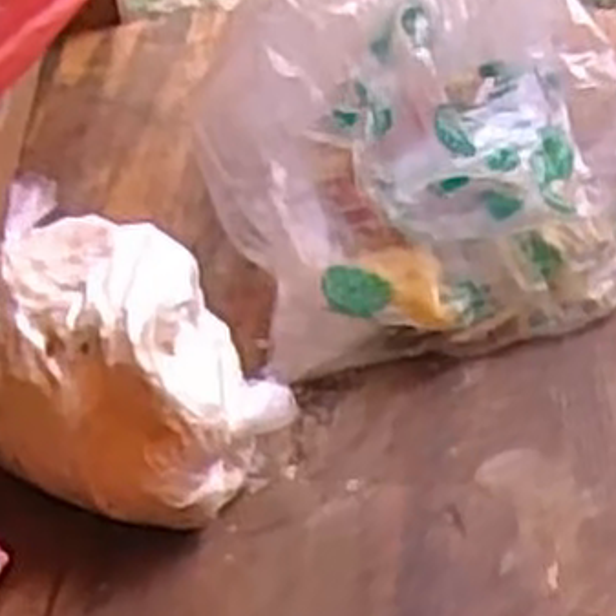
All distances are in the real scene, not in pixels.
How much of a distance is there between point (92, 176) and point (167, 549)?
0.876 ft

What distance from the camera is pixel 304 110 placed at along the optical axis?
2.419ft

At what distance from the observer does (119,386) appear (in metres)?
0.633

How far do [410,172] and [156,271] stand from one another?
0.419ft

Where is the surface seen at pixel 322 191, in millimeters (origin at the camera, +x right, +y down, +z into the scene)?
(8, -60, 748)

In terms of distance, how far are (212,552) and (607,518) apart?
18.0 centimetres

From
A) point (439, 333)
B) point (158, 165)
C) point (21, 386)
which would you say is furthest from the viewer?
point (158, 165)

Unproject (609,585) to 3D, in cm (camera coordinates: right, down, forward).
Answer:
(13.2, 12.2, 63.7)

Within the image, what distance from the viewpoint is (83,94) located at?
89.5cm

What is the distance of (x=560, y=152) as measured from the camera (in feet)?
2.479

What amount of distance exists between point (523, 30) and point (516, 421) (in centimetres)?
22.5

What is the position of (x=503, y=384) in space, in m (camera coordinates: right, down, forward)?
(0.097, 0.038, 0.720)

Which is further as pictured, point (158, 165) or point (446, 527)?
point (158, 165)

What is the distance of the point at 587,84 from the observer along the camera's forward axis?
788 millimetres

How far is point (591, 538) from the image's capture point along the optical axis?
0.652 metres

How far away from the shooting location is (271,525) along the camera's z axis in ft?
2.214

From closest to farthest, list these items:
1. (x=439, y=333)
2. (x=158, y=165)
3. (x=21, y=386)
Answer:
(x=21, y=386) → (x=439, y=333) → (x=158, y=165)

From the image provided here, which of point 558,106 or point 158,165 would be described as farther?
point 158,165

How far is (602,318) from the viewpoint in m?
0.737

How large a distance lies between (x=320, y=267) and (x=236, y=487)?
0.119 metres

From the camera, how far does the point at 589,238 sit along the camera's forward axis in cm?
73.5

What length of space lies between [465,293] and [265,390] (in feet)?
0.394
